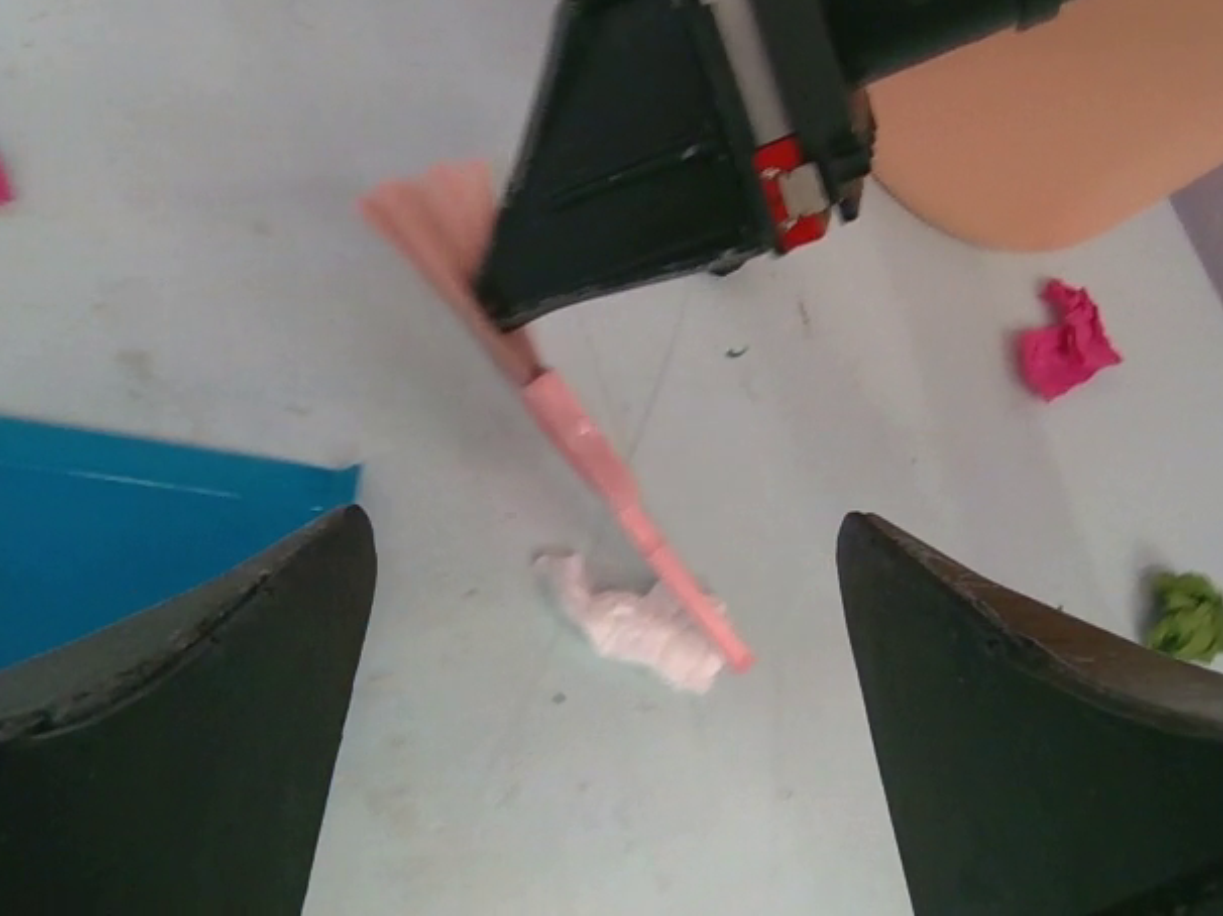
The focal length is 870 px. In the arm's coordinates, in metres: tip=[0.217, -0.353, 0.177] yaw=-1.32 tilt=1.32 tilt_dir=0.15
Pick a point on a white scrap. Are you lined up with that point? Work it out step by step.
White scrap: pixel (638, 628)
Spot straight below the gripper: (420, 677)
Error right in the picture: about 0.074 m
Error up in the picture: about 0.019 m
Picture right, in the arm's axes = (cos(yaw), sin(yaw)) = (cos(-1.32), sin(-1.32)) = (0.248, -0.969)
Picture up, in the arm's axes = (-sin(yaw), cos(yaw)) = (0.969, 0.248)
Move = error right * picture right + error up * picture up = 0.074 * (0.248, -0.969) + 0.019 * (0.969, 0.248) = (0.037, -0.067) m
Target = tip + move = (0.217, -0.353) + (0.037, -0.067) = (0.254, -0.420) m
Length of the move = sqrt(0.037^2 + (-0.067)^2) = 0.077 m
Lined up (within 0.02 m)? 0.077 >= 0.02, so no
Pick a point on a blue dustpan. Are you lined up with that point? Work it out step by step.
Blue dustpan: pixel (53, 533)
Spot straight below the gripper: (420, 677)
Error right in the picture: about -0.117 m
Error up in the picture: about 0.036 m
Picture right, in the arm's axes = (cos(yaw), sin(yaw)) = (cos(-1.32), sin(-1.32)) = (0.248, -0.969)
Picture up, in the arm's axes = (-sin(yaw), cos(yaw)) = (0.969, 0.248)
Move = error right * picture right + error up * picture up = -0.117 * (0.248, -0.969) + 0.036 * (0.969, 0.248) = (0.006, 0.122) m
Target = tip + move = (0.217, -0.353) + (0.006, 0.122) = (0.223, -0.231) m
Length of the move = sqrt(0.006^2 + 0.122^2) = 0.122 m
Lined up (within 0.02 m)? 0.122 >= 0.02, so no
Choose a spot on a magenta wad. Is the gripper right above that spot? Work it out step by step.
Magenta wad: pixel (1066, 339)
Spot straight below the gripper: (420, 677)
Error right in the picture: about 0.323 m
Error up in the picture: about 0.190 m
Picture right, in the arm's axes = (cos(yaw), sin(yaw)) = (cos(-1.32), sin(-1.32)) = (0.248, -0.969)
Picture up, in the arm's axes = (-sin(yaw), cos(yaw)) = (0.969, 0.248)
Move = error right * picture right + error up * picture up = 0.323 * (0.248, -0.969) + 0.190 * (0.969, 0.248) = (0.264, -0.266) m
Target = tip + move = (0.217, -0.353) + (0.264, -0.266) = (0.481, -0.619) m
Length of the move = sqrt(0.264^2 + (-0.266)^2) = 0.375 m
Lined up (within 0.02 m)? 0.375 >= 0.02, so no
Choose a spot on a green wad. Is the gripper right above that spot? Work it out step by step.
Green wad: pixel (1187, 614)
Spot straight below the gripper: (420, 677)
Error right in the picture: about 0.350 m
Error up in the picture: about 0.044 m
Picture right, in the arm's axes = (cos(yaw), sin(yaw)) = (cos(-1.32), sin(-1.32)) = (0.248, -0.969)
Picture up, in the arm's axes = (-sin(yaw), cos(yaw)) = (0.969, 0.248)
Move = error right * picture right + error up * picture up = 0.350 * (0.248, -0.969) + 0.044 * (0.969, 0.248) = (0.129, -0.328) m
Target = tip + move = (0.217, -0.353) + (0.129, -0.328) = (0.346, -0.681) m
Length of the move = sqrt(0.129^2 + (-0.328)^2) = 0.352 m
Lined up (within 0.02 m)? 0.352 >= 0.02, so no
